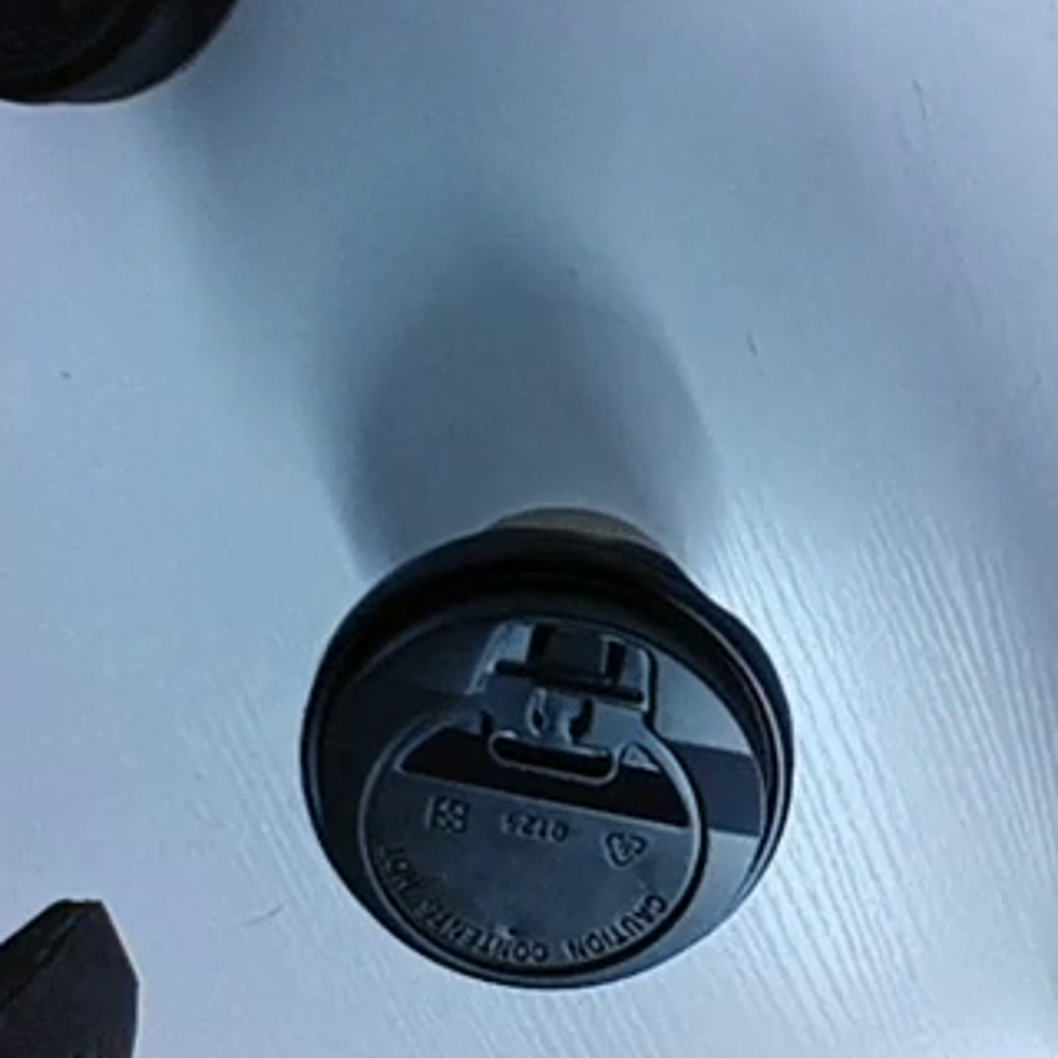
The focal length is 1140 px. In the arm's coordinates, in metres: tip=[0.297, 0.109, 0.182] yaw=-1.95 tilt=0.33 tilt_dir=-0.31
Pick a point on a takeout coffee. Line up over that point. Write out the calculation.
Takeout coffee: pixel (543, 755)
Where the gripper would land: (612, 656)
Gap right in the image ≈ -0.012 m
Gap up in the image ≈ -0.019 m
Image right, in the arm's axes = (cos(yaw), sin(yaw)) = (cos(-1.95), sin(-1.95)) = (-0.370, -0.929)
Image up, in the arm's axes = (-sin(yaw), cos(yaw)) = (0.929, -0.370)
Move = gap right * image right + gap up * image up = -0.012 * (-0.370, -0.929) + (-0.019) * (0.929, -0.370) = (-0.013, 0.018) m
Goal = tip + move = (0.297, 0.109) + (-0.013, 0.018) = (0.284, 0.127) m
Distance to move = sqrt((-0.013)^2 + 0.018^2) = 0.022 m
Lined up before the move (within 0.02 m)? 0.022 >= 0.02, so no
